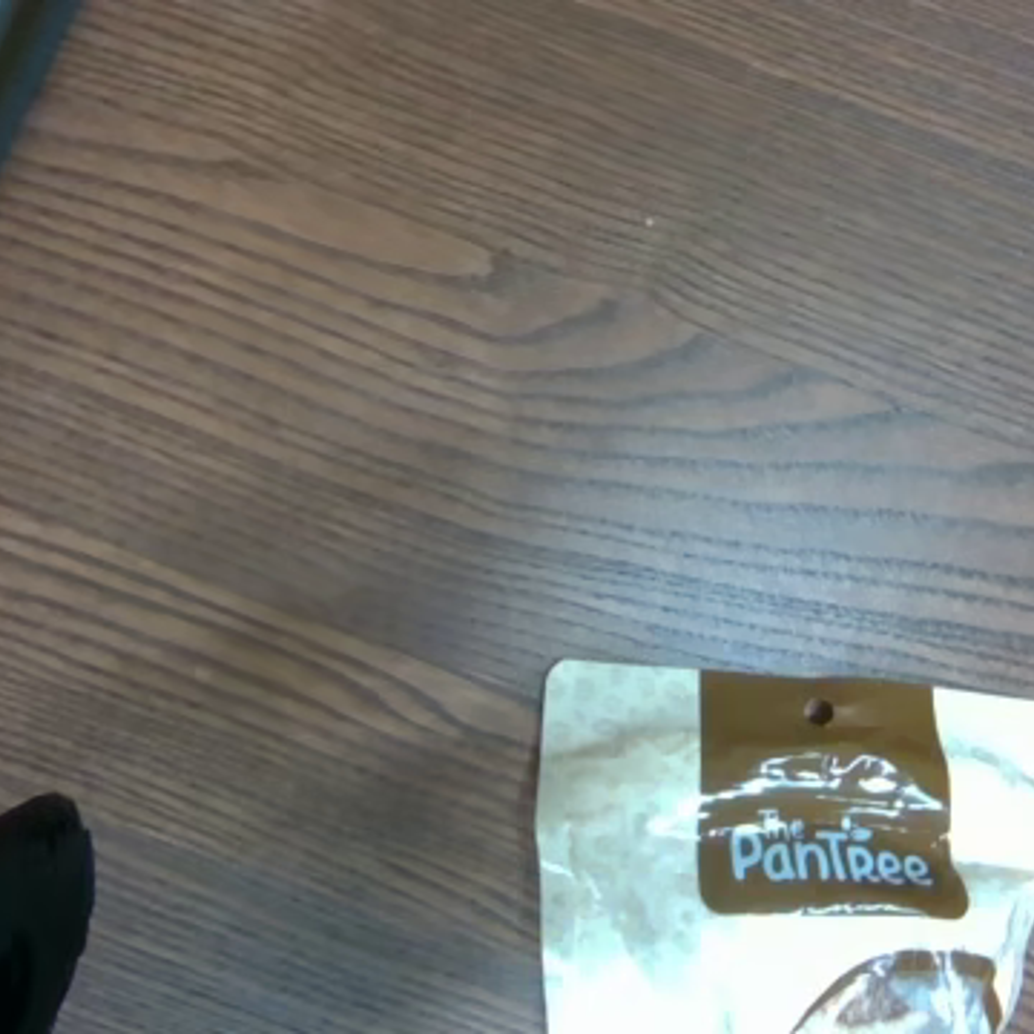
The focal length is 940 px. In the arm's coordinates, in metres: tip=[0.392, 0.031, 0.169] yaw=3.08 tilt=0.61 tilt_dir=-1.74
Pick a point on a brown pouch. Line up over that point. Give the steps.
Brown pouch: pixel (808, 831)
Where the gripper would land: (516, 724)
Offset right in the image ≈ 0.078 m
Offset up in the image ≈ -0.026 m
Image right, in the arm's axes = (cos(yaw), sin(yaw)) = (cos(3.08), sin(3.08)) = (-0.998, 0.062)
Image up, in the arm's axes = (-sin(yaw), cos(yaw)) = (-0.062, -0.998)
Move = offset right × image right + offset up × image up = 0.078 × (-0.998, 0.062) + (-0.026) × (-0.062, -0.998) = (-0.076, 0.031) m
New position = tip + move = (0.392, 0.031) + (-0.076, 0.031) = (0.316, 0.062) m
Distance to move = √((-0.076)² + 0.031²) = 0.082 m
Already lined up (within 0.02 m)? 0.082 ≥ 0.02, so no
